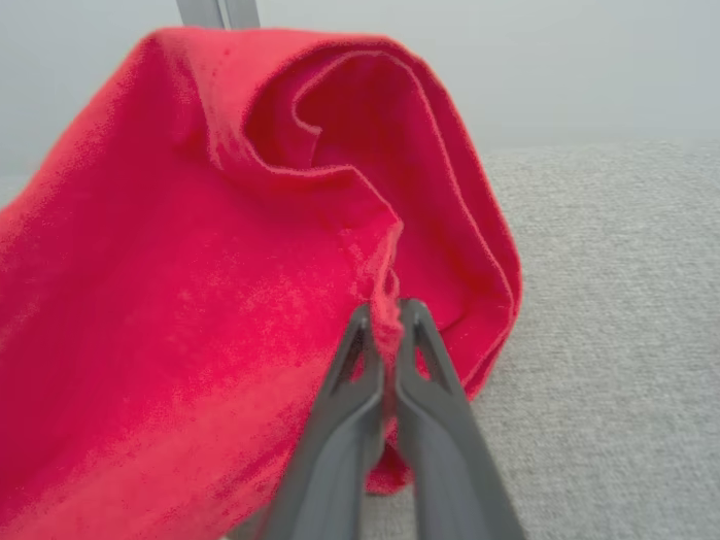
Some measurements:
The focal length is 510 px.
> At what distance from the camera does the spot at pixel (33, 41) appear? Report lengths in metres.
0.522 m
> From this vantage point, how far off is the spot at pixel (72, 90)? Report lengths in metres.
0.555 m
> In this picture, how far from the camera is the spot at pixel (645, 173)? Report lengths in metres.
0.268 m
